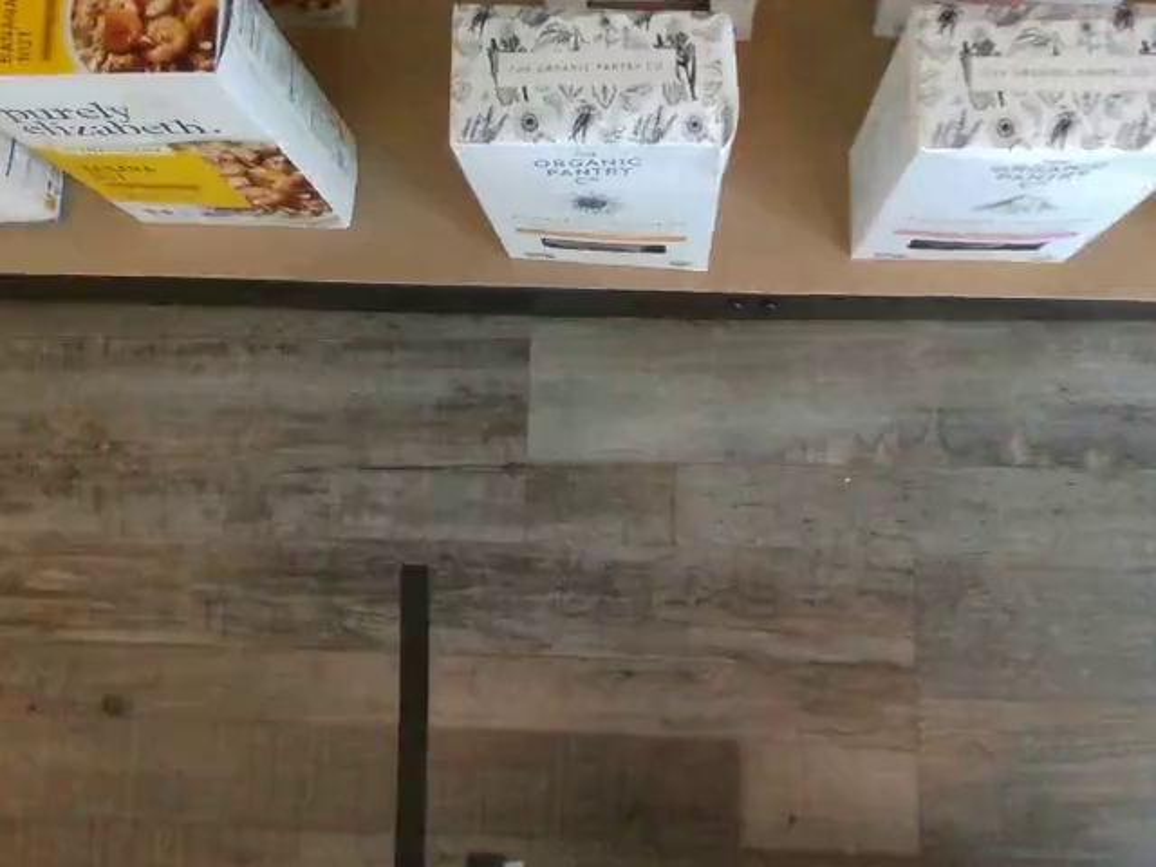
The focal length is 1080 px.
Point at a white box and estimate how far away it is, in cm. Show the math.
Location: (596, 118)
Endpoints: (451, 132), (731, 143)
Apparent size = √((731 − 451)² + (143 − 132)²) = 280 px
Actual size ≈ 12.1 cm
Depth = focal length × actual size ÷ apparent size = 1080 × 12.1 ÷ 280 = 46.7 cm
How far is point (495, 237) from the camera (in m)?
0.657
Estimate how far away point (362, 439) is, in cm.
72.3
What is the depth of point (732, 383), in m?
0.709
